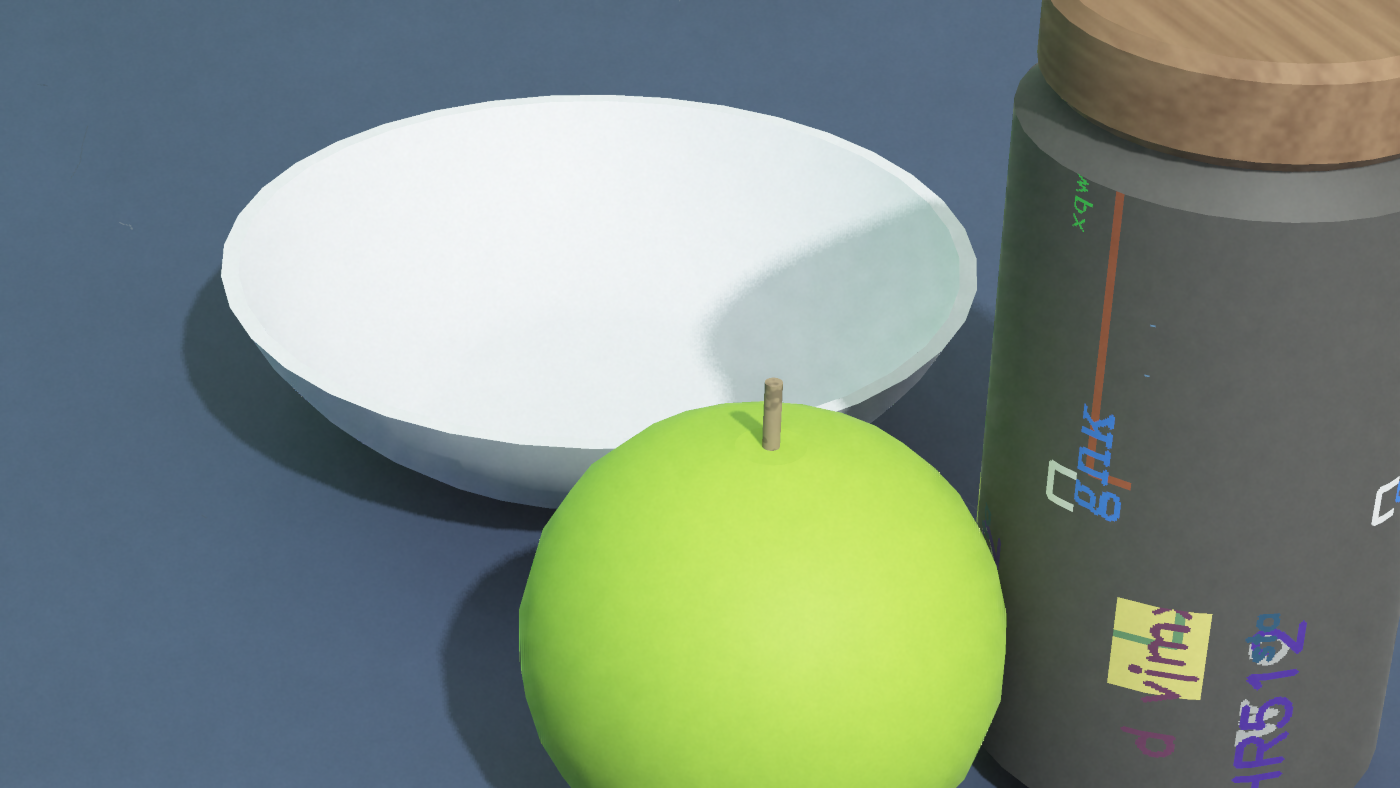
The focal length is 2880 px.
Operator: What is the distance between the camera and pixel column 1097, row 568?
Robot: 400 mm
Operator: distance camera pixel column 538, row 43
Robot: 670 mm
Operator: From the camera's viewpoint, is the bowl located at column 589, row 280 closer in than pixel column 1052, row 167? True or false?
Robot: False
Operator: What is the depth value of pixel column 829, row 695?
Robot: 378 mm
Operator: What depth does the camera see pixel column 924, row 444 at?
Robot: 520 mm
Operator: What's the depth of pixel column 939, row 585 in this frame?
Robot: 388 mm
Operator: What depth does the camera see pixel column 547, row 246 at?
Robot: 559 mm
